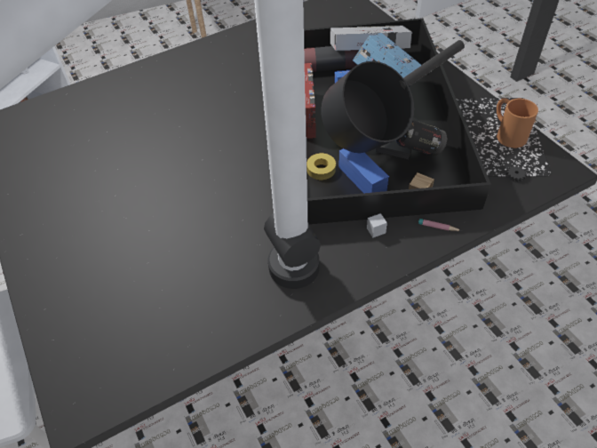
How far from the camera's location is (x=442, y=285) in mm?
2049

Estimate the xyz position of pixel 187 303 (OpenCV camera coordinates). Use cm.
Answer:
(-21.2, 15.1, 107.0)

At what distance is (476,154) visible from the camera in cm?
118.6

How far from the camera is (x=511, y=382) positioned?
1817 mm

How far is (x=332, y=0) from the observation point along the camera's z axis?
1.725m

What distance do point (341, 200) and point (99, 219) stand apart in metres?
0.522

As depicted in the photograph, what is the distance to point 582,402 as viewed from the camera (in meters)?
1.772

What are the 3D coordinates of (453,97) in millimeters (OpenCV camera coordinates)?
(349, -286, 1302)

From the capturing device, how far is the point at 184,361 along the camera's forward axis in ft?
3.266

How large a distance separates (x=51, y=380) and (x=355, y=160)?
731mm

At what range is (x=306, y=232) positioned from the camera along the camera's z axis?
0.999 m

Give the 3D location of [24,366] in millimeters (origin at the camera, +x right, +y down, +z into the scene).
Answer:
(-689, 359, 1399)

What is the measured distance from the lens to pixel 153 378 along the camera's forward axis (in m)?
0.977

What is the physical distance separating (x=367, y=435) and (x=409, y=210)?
865mm

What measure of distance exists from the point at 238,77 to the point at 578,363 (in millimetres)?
1383

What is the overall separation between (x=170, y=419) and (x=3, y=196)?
2.909 ft

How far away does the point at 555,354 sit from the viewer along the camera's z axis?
187.3 cm
